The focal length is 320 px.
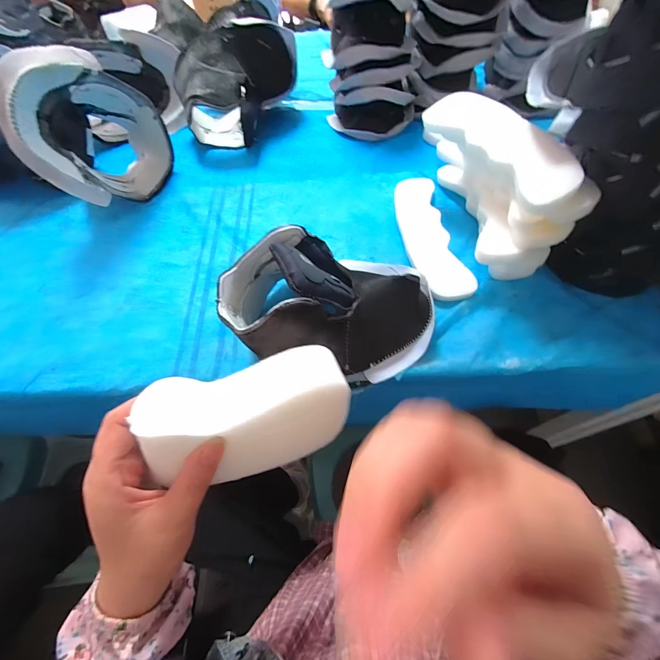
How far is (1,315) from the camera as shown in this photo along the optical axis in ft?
1.630

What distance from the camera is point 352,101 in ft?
2.184

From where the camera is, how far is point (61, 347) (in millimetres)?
459

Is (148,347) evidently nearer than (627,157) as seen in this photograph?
No

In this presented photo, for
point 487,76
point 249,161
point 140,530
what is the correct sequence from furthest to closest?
point 487,76
point 249,161
point 140,530

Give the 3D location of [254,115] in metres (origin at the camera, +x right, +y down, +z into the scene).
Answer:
(-0.152, -0.428, 0.640)

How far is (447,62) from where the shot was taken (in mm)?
645

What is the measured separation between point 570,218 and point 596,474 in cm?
85.2

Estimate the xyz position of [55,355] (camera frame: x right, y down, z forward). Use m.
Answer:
(-0.387, 0.036, 0.451)

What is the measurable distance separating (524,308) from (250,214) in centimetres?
47.4

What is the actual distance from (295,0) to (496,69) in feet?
2.903

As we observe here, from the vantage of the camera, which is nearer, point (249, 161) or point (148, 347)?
point (148, 347)

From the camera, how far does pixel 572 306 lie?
45.4 cm

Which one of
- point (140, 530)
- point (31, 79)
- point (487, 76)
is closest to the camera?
point (140, 530)

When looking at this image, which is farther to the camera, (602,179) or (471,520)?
(602,179)

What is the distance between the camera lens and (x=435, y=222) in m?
0.520

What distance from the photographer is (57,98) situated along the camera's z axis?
0.457m

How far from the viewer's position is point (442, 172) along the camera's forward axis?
58.0 centimetres

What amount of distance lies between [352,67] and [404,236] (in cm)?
39.3

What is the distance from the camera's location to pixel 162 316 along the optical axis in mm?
480

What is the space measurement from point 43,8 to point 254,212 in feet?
4.649

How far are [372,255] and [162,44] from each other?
25.29 inches

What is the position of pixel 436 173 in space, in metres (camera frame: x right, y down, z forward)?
(0.197, -0.290, 0.594)
